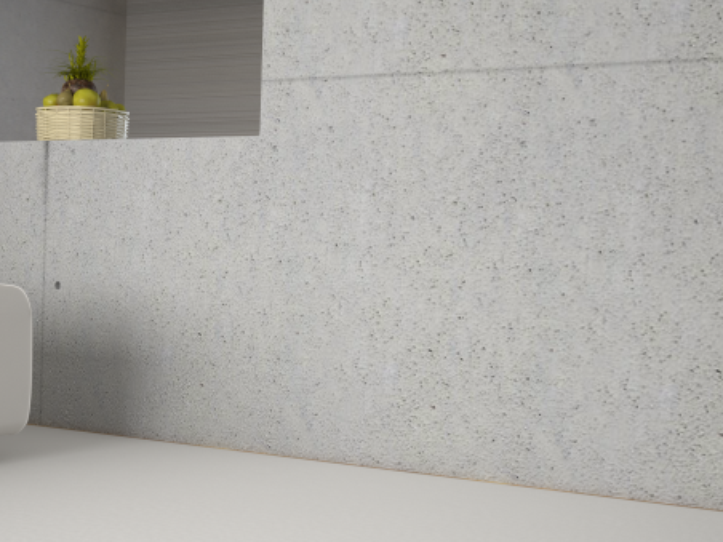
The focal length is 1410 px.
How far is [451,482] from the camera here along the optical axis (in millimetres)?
4037

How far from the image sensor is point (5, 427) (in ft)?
13.6

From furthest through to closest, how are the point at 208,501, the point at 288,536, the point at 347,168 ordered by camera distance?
the point at 347,168, the point at 208,501, the point at 288,536

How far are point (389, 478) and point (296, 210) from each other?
3.02ft

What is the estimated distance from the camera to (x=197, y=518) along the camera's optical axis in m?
3.39

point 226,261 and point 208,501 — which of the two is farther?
point 226,261

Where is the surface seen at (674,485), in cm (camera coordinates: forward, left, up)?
(377, -84, -57)

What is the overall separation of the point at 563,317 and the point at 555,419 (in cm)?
29

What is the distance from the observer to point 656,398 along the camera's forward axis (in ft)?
12.5

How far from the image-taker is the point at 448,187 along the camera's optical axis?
4145 mm

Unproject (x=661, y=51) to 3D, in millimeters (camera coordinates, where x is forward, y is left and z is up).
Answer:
(3792, -808, 590)

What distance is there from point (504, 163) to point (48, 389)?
1947mm

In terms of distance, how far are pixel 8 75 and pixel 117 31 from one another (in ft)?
3.66

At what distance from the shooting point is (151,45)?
10.2m

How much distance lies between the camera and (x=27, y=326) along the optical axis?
4.18 metres

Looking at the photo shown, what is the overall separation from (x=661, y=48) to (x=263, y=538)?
5.55 feet

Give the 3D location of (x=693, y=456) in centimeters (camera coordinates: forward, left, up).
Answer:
(374, -88, -49)

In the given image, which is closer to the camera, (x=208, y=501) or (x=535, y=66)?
(x=208, y=501)

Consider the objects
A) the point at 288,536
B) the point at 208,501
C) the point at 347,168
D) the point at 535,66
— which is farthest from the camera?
the point at 347,168

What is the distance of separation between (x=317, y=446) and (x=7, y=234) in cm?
153

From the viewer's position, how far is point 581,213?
3916 millimetres

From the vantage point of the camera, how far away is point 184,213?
4.69 meters

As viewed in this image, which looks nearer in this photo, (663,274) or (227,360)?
(663,274)
